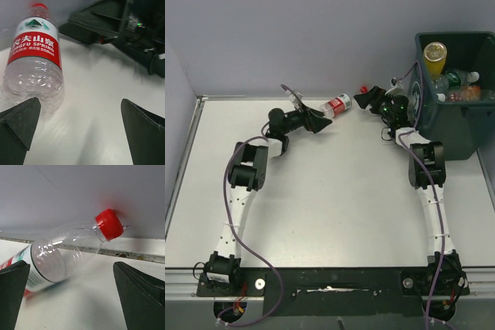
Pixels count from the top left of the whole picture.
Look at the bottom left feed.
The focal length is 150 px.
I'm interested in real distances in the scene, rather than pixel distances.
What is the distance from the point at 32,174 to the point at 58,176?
3.6 cm

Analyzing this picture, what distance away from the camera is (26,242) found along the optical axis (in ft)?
1.159

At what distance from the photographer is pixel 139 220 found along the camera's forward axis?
16.4 centimetres

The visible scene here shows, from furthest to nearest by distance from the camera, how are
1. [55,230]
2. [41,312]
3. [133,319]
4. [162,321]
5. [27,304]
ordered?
[55,230], [27,304], [41,312], [133,319], [162,321]

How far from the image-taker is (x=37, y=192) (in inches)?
7.92

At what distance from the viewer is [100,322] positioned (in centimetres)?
14.8

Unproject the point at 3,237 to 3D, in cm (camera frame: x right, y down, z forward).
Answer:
(-27.2, -3.4, 49.4)

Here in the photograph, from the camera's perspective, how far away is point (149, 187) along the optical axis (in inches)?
4.93

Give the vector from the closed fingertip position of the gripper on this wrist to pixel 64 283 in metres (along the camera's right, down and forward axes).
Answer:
(-0.013, 0.032, 0.054)

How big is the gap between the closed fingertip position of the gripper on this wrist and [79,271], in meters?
0.052

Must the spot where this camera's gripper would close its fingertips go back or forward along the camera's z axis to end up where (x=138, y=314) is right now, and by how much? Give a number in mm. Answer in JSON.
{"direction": "back", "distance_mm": 50}

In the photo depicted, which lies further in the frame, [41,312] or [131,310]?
[41,312]

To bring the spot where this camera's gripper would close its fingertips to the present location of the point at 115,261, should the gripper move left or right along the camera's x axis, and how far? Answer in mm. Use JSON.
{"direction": "right", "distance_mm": 49}

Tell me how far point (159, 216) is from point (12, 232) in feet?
1.362

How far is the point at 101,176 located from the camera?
0.135m

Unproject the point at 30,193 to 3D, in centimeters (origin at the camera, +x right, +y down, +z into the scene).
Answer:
(-7.6, -7.9, 21.2)

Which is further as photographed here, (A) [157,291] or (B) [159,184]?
(B) [159,184]

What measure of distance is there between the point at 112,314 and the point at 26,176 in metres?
0.186

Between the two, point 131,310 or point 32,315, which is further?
point 32,315

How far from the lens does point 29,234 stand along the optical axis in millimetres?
366

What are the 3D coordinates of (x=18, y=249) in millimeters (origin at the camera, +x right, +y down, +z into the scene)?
(-156, 5, 351)

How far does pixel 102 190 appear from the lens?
15.1 cm

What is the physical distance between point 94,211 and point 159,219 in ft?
0.240

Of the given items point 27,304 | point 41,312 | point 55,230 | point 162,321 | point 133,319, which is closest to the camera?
point 162,321

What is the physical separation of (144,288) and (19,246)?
13.00 inches

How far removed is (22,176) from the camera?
0.184m

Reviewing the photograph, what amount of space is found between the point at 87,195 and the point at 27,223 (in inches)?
8.12
